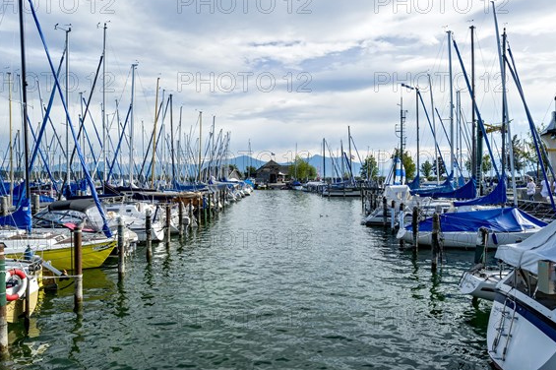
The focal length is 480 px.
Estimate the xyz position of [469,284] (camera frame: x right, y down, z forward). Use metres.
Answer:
(5.59, 2.91, 14.06)

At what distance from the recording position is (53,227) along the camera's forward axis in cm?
2261

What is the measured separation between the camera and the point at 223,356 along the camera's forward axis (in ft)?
38.6

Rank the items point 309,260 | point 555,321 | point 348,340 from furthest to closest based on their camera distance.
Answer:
point 309,260
point 348,340
point 555,321

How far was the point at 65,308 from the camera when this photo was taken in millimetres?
15324

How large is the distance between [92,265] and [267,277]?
24.9ft

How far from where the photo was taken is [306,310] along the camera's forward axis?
15.6 metres

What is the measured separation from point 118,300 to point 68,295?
183 cm

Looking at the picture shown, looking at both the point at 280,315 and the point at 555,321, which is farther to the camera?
the point at 280,315

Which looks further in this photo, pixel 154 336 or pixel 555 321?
pixel 154 336

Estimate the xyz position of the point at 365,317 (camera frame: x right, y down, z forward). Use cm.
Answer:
(271, 410, 1490)

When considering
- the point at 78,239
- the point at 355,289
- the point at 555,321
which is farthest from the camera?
the point at 355,289

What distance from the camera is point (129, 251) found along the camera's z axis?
23.8 m

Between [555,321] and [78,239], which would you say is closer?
[555,321]

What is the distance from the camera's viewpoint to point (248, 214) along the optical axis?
53862 millimetres

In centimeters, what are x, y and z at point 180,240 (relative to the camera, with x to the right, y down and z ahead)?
(-637, 364, 3139)

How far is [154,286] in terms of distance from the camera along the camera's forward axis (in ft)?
61.3

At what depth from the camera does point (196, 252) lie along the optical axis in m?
27.0

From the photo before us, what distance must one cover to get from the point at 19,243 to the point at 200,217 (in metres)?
25.4

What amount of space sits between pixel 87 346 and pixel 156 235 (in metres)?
16.8

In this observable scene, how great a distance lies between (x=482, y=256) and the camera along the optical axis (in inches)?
675

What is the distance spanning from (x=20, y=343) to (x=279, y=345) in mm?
6699

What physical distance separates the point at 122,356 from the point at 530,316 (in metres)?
9.18
